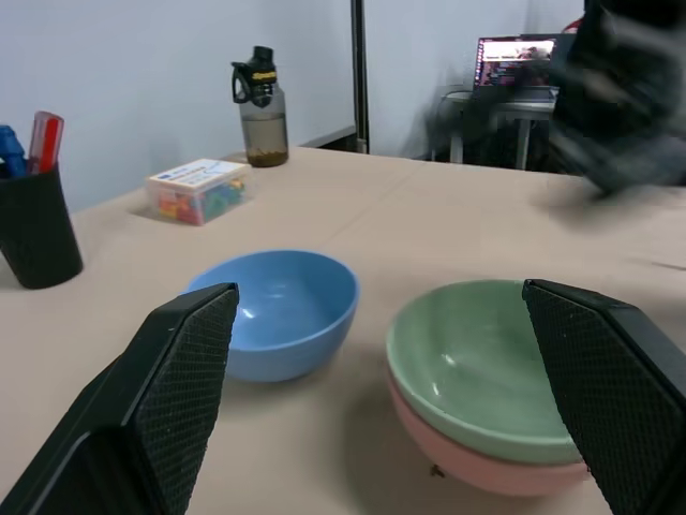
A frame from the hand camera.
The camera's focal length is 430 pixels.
From where this photo was taken, how far away is the surface at [178, 402]? Reply in plain English. Somewhere near 0.067 m.
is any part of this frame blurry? Yes, the dark shape at the upper right is heavily blurred, while most of the table is fairly clear.
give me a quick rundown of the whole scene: A light tabletop holds a blue bowl and a green bowl nested in a pink one, with dark gripper fingers reaching in from the bottom corners. Farther back are a dark pen cup, a clear box of colorful pieces and a bottle with a black lid. A screen sits on another table in the background, and a blurry dark shape fills the upper right.
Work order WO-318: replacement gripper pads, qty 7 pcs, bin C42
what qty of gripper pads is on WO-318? WO-318 lists 7 pcs.
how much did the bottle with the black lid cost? Can't tell its price from a photo.
